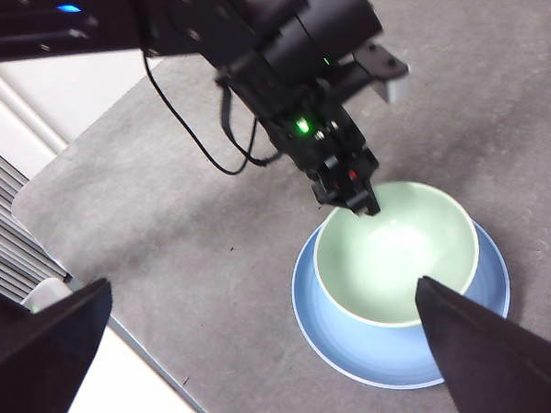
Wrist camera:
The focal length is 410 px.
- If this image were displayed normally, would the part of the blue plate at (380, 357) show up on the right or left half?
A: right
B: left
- A: right
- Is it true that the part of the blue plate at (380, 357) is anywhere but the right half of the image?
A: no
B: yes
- A: no
